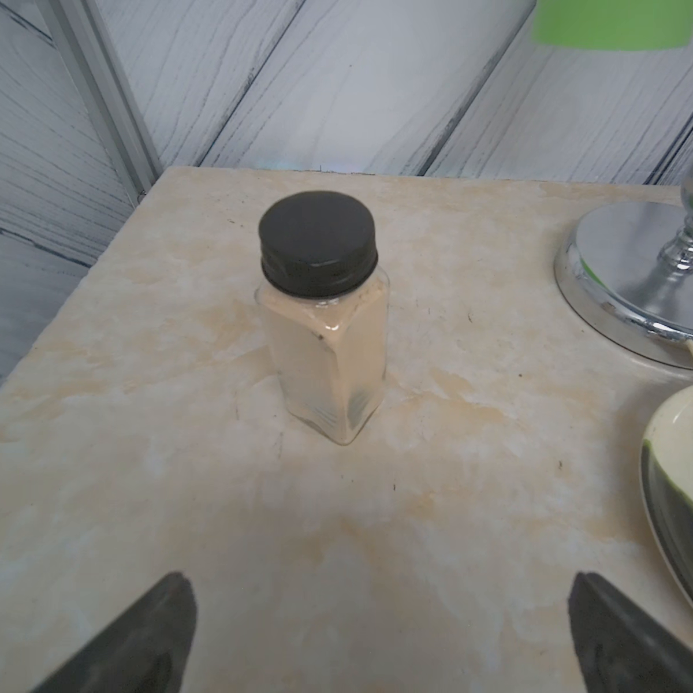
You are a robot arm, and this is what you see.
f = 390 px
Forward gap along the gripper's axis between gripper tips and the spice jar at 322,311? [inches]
about 2.7 inches
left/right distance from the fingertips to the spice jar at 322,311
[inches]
left by 0.7 inches
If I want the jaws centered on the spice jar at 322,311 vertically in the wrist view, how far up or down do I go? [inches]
up by 1.7 inches
